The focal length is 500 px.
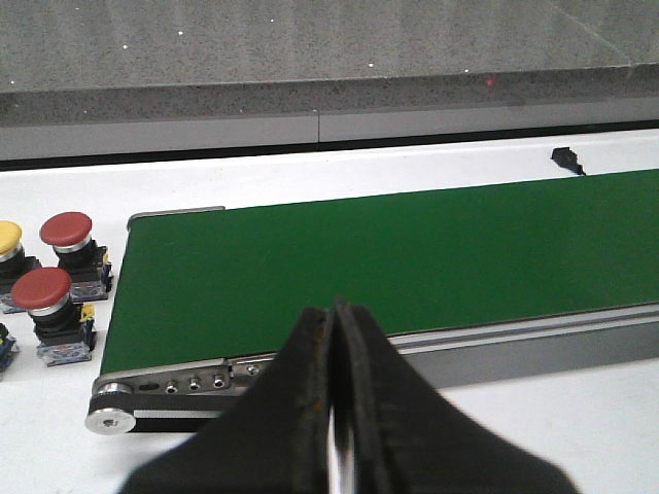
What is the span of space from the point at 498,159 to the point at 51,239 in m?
0.482

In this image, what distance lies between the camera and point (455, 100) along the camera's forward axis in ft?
1.960

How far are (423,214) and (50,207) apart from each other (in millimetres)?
388

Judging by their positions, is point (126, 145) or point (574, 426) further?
point (126, 145)

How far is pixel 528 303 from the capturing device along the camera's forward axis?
0.357m

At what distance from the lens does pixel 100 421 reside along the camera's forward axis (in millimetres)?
293

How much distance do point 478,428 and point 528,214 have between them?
15.43 inches

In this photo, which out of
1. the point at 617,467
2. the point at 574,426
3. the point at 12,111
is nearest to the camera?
the point at 617,467

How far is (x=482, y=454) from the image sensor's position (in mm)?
63

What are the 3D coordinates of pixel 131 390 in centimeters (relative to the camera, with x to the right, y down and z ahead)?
(-12.0, 10.0, 30.7)

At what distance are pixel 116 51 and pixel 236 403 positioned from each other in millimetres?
623

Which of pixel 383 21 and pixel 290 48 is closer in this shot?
pixel 290 48

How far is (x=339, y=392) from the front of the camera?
11.1 centimetres

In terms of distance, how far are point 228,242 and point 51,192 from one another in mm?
273

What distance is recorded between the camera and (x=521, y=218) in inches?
16.76

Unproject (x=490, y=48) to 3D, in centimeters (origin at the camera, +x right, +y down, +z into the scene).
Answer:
(19.8, -21.7, 62.9)

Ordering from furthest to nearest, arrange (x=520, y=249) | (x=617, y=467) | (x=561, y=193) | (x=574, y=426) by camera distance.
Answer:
(x=561, y=193) → (x=520, y=249) → (x=574, y=426) → (x=617, y=467)

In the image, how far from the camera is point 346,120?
607mm

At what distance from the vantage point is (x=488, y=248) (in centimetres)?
39.8

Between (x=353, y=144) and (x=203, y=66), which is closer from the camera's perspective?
(x=203, y=66)

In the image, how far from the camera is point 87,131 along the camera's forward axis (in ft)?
1.875

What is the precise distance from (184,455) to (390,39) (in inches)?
25.62

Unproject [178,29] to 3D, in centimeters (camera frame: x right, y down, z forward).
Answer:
(-19.8, -25.4, 66.2)
